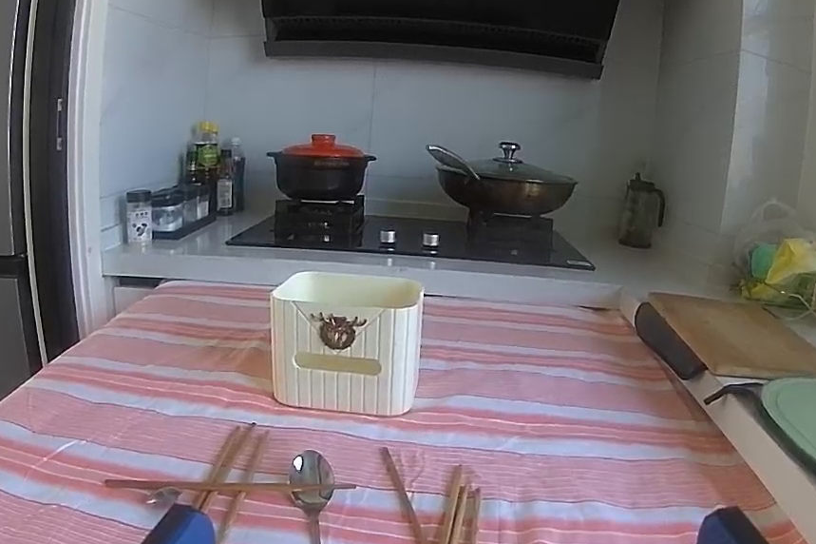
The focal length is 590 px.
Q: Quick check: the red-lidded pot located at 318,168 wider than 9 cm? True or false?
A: true
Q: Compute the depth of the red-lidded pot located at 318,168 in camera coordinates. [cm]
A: 121
